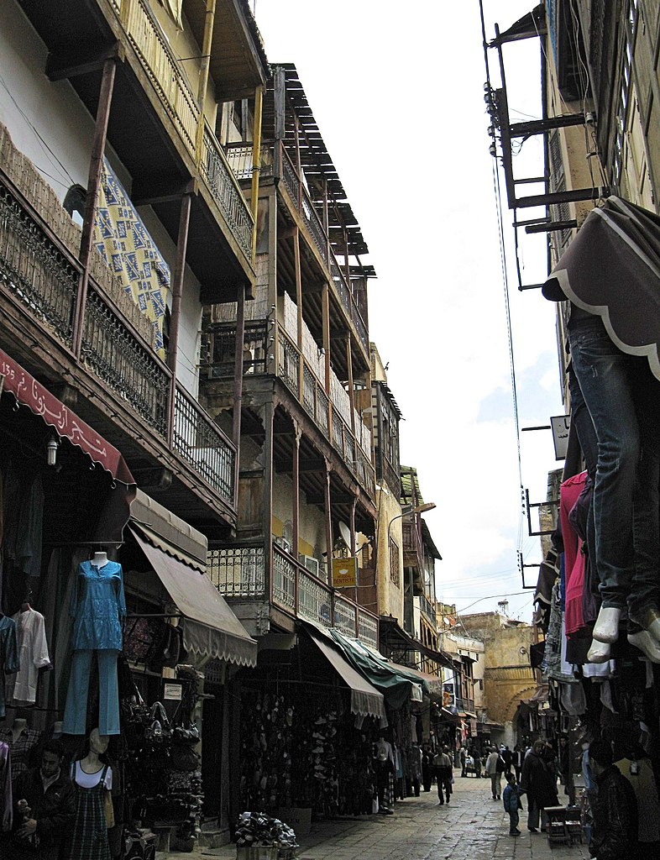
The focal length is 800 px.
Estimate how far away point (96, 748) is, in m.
6.172
